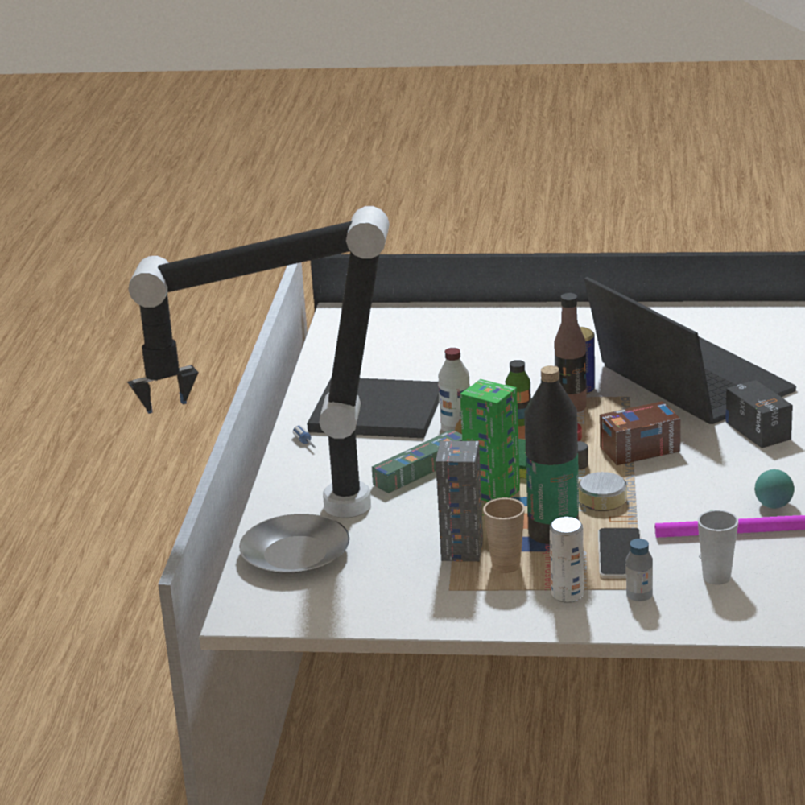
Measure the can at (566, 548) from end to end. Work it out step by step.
Physical span ≈ 14.1 cm
Edge pixels: (566, 517), (567, 602)
Apparent span = sqrt((567 - 566)^2 + (602 - 517)^2) = 85 px
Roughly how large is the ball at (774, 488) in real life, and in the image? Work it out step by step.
Physical span ≈ 6.7 cm
Edge pixels: (760, 474), (788, 502)
Apparent span = sqrt((788 - 760)^2 + (502 - 474)^2) = 40 px
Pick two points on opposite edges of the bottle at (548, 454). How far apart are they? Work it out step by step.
Physical span ≈ 8.6 cm
Edge pixels: (526, 455), (577, 453)
Apparent span = sqrt((577 - 526)^2 + (455 - 453)^2) = 51 px
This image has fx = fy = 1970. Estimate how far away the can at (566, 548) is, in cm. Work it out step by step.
Depth = focal length * physical span / apparent span = 1970 * 14.1 / 85 = 326.8 cm
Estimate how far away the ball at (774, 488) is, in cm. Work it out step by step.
Depth = focal length * physical span / apparent span = 1970 * 6.7 / 40 = 330.0 cm
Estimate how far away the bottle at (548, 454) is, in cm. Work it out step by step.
Depth = focal length * physical span / apparent span = 1970 * 8.6 / 51 = 332.2 cm
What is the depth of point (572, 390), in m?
3.741
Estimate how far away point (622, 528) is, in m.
3.366
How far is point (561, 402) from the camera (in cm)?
324.5
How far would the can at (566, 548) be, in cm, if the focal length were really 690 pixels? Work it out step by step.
Depth = focal length * physical span / apparent span = 690 * 14.1 / 85 = 114.5 cm
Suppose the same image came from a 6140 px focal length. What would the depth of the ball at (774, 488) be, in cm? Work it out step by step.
Depth = focal length * physical span / apparent span = 6140 * 6.7 / 40 = 1028.5 cm
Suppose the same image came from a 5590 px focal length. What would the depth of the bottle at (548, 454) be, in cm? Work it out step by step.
Depth = focal length * physical span / apparent span = 5590 * 8.6 / 51 = 942.6 cm
